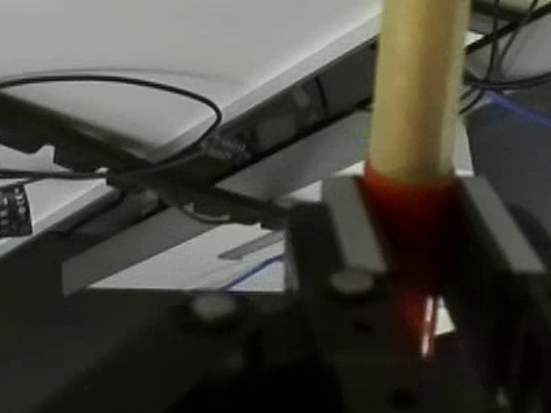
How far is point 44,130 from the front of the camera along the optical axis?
61.9 centimetres

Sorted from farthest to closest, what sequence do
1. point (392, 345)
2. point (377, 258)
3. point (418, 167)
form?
point (418, 167), point (377, 258), point (392, 345)

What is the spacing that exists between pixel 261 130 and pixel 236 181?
0.236 feet

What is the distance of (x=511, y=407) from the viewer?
138 mm

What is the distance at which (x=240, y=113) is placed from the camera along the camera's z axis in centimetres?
63.5

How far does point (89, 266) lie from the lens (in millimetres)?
1098

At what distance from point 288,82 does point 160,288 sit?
0.640m

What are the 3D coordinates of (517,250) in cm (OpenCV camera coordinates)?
(3.5, 0.6, 14.3)

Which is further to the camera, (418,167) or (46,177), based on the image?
(46,177)

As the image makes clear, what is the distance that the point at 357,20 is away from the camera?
54.7 cm

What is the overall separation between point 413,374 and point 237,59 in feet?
1.601

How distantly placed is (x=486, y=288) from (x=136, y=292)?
1.133 metres

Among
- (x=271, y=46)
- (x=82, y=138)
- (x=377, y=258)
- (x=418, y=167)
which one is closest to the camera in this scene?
(x=377, y=258)

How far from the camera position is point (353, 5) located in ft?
1.743

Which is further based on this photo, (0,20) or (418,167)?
(0,20)

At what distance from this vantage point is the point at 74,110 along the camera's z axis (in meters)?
0.619

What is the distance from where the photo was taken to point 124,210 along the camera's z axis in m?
1.020

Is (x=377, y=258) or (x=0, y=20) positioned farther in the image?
(x=0, y=20)

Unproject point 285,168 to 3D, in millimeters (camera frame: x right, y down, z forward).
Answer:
(8, -34, 832)

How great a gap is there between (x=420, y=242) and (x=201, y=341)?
6.2 centimetres

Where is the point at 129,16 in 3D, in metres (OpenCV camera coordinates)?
(-0.079, -0.103, 0.509)

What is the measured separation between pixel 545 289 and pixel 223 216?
70.6cm

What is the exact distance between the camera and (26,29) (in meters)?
0.508
